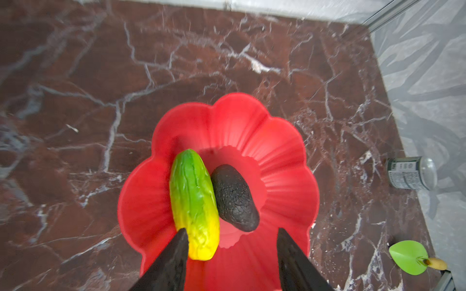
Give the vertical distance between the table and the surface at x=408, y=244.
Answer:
About 1.8cm.
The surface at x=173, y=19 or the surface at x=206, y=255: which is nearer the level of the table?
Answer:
The surface at x=173, y=19.
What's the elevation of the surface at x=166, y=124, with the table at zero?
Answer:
About 5.0cm.
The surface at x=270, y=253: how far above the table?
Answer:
About 2.5cm.
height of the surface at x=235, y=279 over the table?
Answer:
About 2.5cm.
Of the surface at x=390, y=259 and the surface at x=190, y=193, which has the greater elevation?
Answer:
The surface at x=190, y=193.
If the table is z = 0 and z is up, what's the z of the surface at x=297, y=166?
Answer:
About 4.3cm.
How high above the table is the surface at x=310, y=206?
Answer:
About 4.6cm.
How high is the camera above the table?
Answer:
About 23.8cm.
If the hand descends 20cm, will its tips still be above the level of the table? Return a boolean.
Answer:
False.
